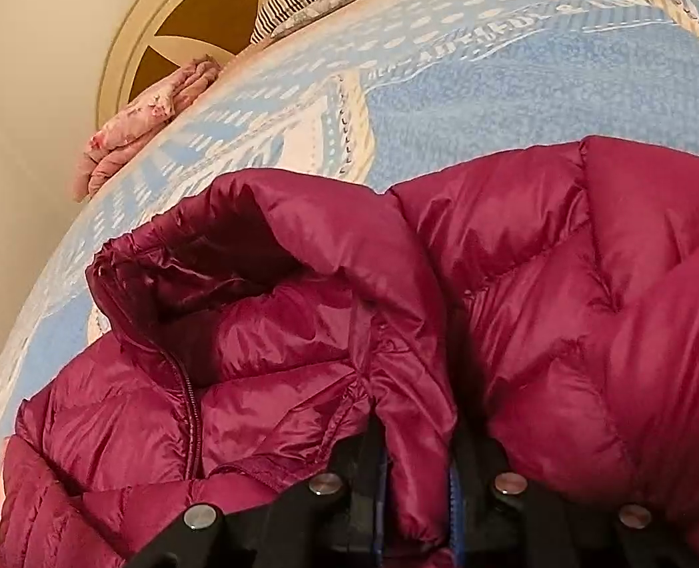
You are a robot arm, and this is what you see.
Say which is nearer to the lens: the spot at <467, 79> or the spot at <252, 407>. the spot at <252, 407>
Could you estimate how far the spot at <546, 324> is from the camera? approx. 9.6 centimeters
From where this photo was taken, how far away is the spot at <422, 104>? approx. 25.5 centimeters
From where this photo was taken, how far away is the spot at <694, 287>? approx. 6.5 centimeters
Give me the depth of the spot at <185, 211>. approx. 15.1 centimeters
